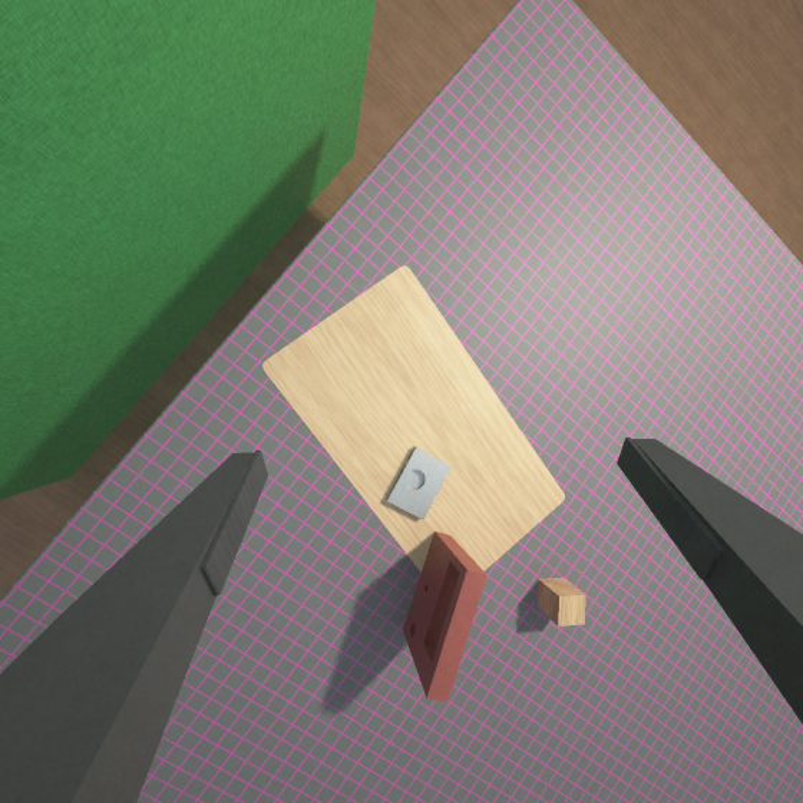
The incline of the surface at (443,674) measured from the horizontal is 1 degree.
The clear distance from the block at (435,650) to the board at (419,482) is 2 centimetres.
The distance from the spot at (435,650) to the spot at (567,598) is 18 centimetres.
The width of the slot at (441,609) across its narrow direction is 3 centimetres.
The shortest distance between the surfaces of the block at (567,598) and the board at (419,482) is 18 centimetres.
